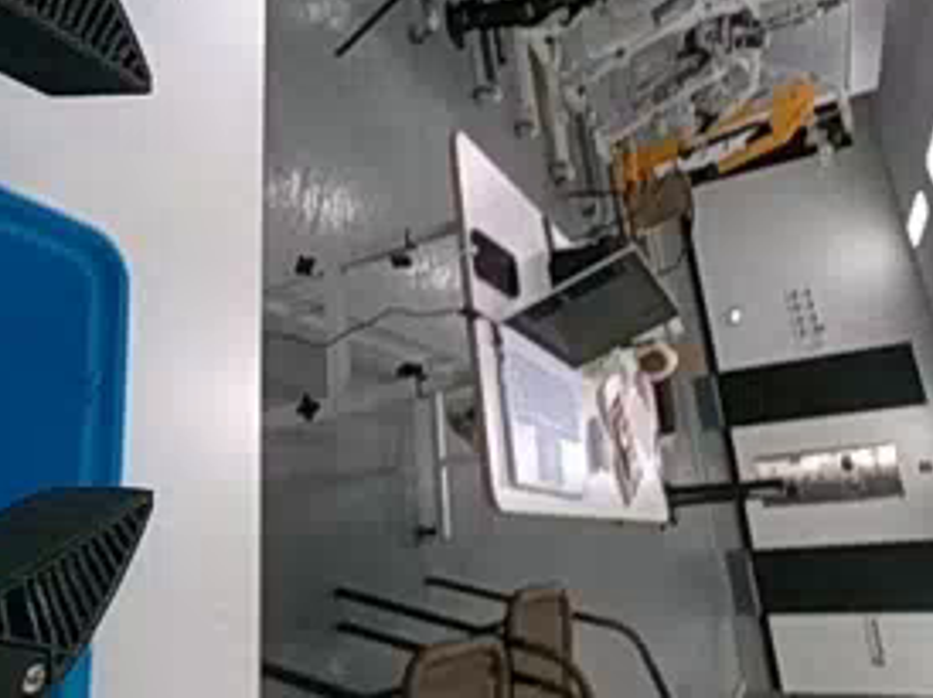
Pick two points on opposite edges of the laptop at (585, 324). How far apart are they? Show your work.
Real size ~ 36.3 cm
Opposite edges: (511, 467), (626, 247)
Size in pixels = sqrt((626 - 511)**2 + (467 - 247)**2) = 248 px
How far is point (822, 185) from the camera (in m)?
8.558
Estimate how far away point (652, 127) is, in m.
5.792
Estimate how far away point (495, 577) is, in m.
2.624
